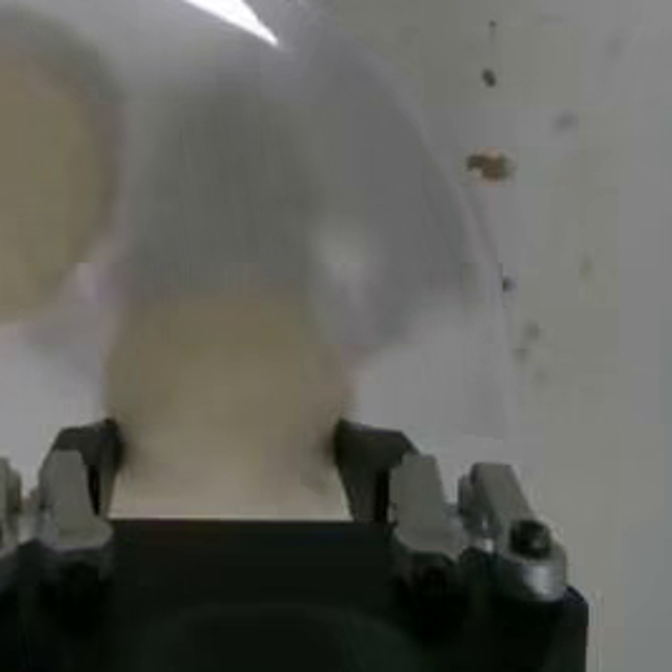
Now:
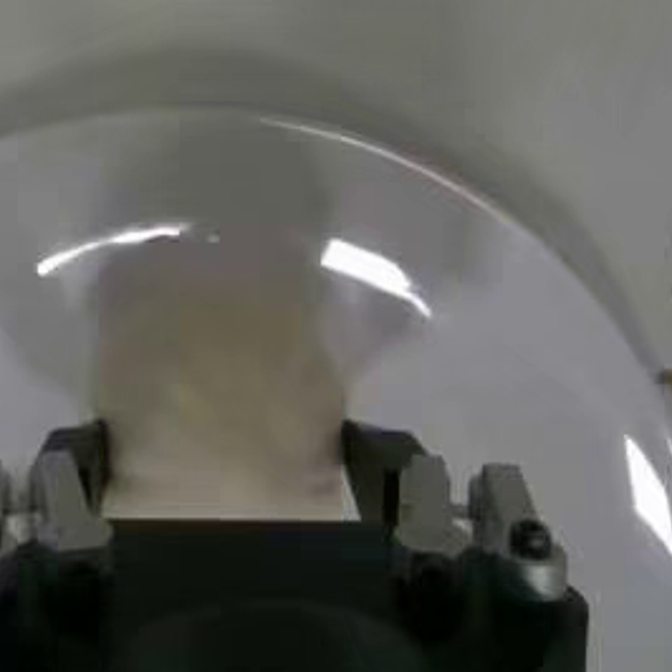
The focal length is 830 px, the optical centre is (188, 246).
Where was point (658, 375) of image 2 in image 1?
[466, 159]
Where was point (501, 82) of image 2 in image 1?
out of view
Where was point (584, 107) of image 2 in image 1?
out of view
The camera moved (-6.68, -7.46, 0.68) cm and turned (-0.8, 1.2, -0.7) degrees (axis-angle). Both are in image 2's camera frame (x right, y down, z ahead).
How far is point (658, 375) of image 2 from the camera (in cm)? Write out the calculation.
Match in image 1: (466, 159)
Lens distortion: small
With the camera's turn undone = (466, 159) rotated by (0.8, -1.2, 0.7) degrees = (448, 151)
Shift in y = 151 − 375 = -224 px
Pixels from centre = 151 − 246 = -95 px
Depth = (focal length × move down − pixels from centre × move ahead) ÷ shift = (830 × (-7.46) − (-95) × 0.68) ÷ (-224) = (-6191.8 − (-64.6)) ÷ (-224) = -6127.2 ÷ (-224) = 27.4 cm
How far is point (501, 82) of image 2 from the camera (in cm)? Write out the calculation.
Match in image 1: out of view, so can't triangulate
Depth ≈ 26.3 cm
